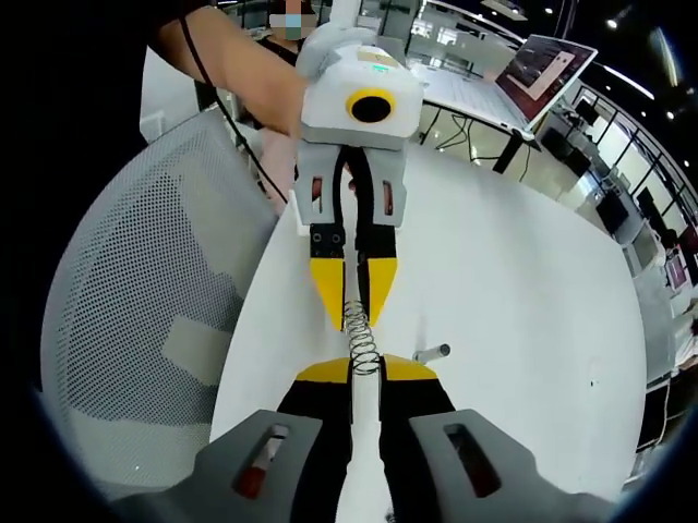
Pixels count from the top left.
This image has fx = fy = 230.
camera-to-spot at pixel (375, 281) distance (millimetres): 152
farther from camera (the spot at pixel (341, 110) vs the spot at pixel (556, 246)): spot at pixel (556, 246)
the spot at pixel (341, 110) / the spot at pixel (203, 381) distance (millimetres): 287
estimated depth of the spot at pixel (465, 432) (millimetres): 47
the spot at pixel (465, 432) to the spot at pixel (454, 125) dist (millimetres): 2788
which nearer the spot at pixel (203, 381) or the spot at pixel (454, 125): spot at pixel (203, 381)
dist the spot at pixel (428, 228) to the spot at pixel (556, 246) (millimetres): 332
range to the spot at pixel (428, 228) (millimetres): 323
